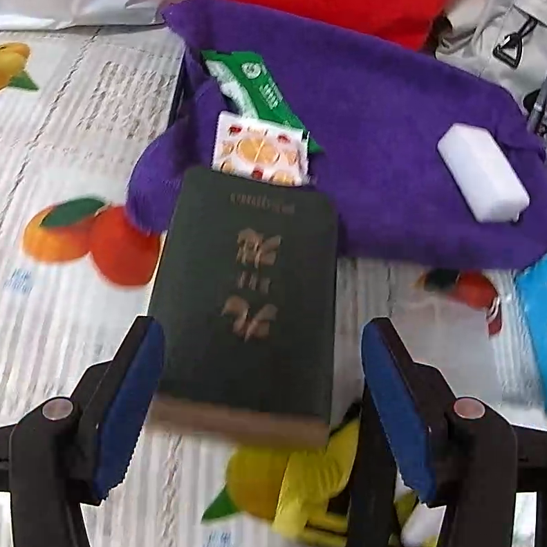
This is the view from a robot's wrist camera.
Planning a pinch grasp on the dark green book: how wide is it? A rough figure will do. About 8 cm, judging by the image.
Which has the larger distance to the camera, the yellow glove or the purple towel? The purple towel is the more distant one.
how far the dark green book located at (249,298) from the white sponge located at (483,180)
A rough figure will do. Approximately 23 cm.
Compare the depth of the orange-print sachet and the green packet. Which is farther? I think the green packet.
